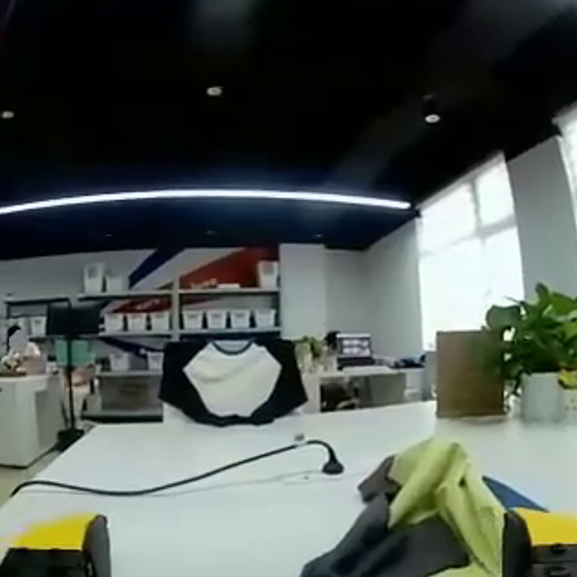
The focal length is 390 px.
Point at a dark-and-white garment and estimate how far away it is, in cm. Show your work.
Position in the image: (220, 383)
Opposite edges: (161, 385), (300, 381)
Size in the image = √((300 − 161)² + (385 − 381)²) = 139 px
Actual size ≈ 46.0 cm
Distance from the camera = focal length × actual size ÷ size in the image = 390 × 46.0 ÷ 139 = 129.1 cm
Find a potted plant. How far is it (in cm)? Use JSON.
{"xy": [546, 343], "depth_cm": 86.3}
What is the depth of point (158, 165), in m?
3.140
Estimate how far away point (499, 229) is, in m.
3.135
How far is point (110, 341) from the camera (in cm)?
483.6
